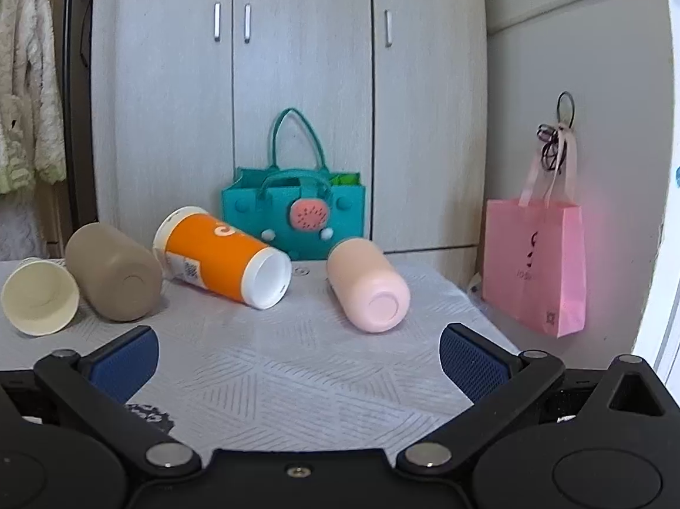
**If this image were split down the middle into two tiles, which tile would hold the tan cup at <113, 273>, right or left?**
left

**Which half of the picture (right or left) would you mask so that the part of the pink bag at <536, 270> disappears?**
right

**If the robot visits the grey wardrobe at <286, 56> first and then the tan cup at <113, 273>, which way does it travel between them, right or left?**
left

